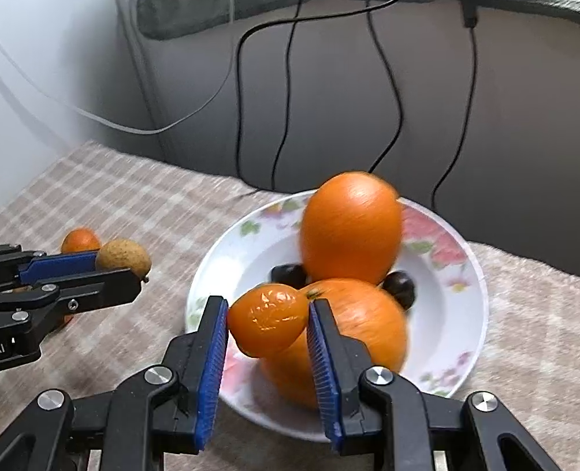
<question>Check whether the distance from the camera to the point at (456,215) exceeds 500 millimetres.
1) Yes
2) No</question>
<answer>2</answer>
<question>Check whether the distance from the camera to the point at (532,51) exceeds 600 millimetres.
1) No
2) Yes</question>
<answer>1</answer>
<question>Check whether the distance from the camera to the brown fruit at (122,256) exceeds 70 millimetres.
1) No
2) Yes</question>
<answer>2</answer>
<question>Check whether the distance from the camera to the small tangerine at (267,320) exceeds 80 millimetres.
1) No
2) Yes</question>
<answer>2</answer>
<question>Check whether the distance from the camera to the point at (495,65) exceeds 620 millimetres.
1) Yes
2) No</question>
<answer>2</answer>
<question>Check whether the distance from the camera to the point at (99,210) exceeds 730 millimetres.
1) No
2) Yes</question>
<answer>1</answer>
